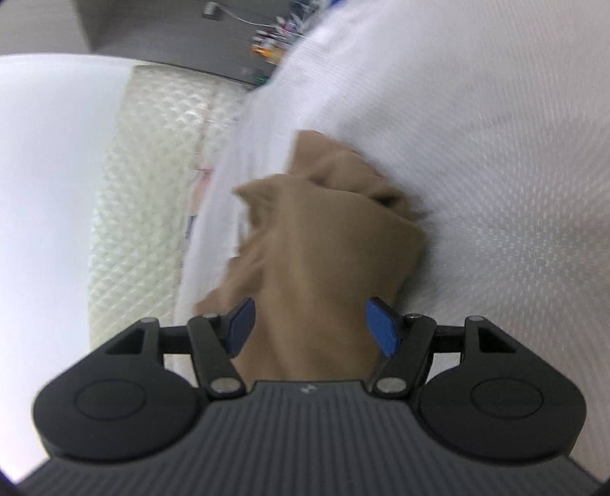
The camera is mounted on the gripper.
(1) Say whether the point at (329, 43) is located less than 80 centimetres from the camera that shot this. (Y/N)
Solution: Y.
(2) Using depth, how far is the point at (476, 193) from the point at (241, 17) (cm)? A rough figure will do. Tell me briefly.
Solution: The distance is about 121 centimetres.
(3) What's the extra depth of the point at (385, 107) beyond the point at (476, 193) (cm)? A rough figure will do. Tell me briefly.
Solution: 9 centimetres farther.
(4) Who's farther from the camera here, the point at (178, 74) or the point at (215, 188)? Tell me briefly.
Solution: The point at (178, 74) is further.
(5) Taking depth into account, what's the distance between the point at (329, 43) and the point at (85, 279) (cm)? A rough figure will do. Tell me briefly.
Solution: Best guess: 111 centimetres.
